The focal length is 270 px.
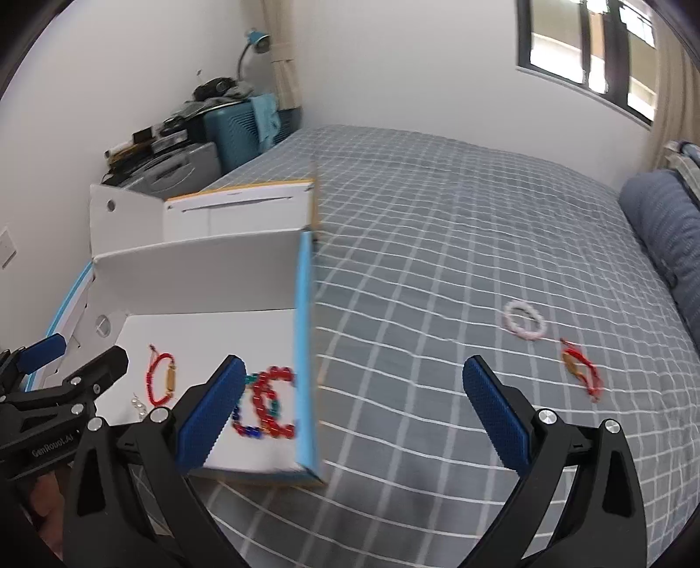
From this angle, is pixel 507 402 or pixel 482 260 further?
pixel 482 260

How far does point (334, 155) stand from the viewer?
0.89 metres

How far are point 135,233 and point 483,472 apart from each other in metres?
0.61

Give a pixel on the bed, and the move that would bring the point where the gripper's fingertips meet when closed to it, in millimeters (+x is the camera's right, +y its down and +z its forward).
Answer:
(438, 245), offset (148, -108, 346)

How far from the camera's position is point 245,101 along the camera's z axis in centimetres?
85.7

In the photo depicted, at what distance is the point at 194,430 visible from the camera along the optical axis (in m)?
0.06

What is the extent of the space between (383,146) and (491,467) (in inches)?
39.03

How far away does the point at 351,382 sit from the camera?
0.27 meters

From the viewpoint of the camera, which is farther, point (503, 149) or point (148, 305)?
point (503, 149)

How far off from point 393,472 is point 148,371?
0.31 metres

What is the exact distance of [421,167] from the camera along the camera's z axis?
80.1 centimetres

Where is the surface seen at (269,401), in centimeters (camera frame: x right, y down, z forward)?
(-8.8, 12.0, 24.6)

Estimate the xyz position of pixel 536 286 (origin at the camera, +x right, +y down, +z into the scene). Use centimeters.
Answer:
(30.6, 0.4, 38.7)

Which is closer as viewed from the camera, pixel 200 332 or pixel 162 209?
pixel 200 332

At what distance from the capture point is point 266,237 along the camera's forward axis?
27.4cm

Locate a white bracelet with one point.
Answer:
(523, 326)

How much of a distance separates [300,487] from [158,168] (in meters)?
0.91

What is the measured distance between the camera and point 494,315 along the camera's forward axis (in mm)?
339

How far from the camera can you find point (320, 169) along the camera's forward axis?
0.81 meters
